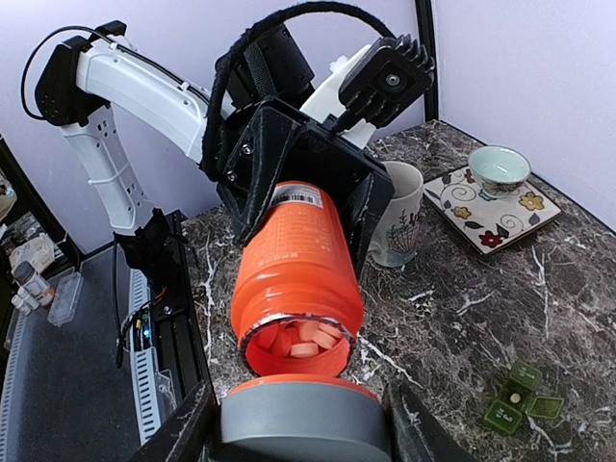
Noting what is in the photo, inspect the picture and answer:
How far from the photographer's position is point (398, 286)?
1.516 feet

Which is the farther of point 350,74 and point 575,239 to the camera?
point 575,239

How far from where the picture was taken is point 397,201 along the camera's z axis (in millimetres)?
394

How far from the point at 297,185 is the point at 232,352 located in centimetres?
34.3

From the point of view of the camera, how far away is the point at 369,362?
1.275 ft

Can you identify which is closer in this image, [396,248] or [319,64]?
[396,248]

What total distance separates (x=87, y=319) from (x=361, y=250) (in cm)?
60.5

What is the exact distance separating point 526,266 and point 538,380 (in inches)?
7.76

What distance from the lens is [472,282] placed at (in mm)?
434

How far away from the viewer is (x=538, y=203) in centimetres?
48.8

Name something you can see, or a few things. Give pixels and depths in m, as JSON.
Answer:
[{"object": "green pill box", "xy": [520, 395], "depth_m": 0.288}, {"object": "bowl", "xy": [500, 169], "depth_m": 0.527}, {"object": "patterned plate", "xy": [481, 217], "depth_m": 0.504}, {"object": "mug", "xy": [397, 226], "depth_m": 0.425}, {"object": "grey cap", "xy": [303, 423], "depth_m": 0.065}]

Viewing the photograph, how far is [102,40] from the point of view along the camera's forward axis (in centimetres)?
27.0

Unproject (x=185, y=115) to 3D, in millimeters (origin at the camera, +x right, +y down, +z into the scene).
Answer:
(-109, -112, 290)

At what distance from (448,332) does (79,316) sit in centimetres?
66.3

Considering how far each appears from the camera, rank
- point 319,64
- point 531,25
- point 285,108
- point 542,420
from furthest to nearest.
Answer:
point 319,64 > point 531,25 > point 542,420 > point 285,108

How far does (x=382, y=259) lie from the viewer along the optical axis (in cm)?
48.3

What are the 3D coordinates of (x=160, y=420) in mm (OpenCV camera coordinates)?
(-190, 257, 374)

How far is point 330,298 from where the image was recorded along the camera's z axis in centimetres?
11.1
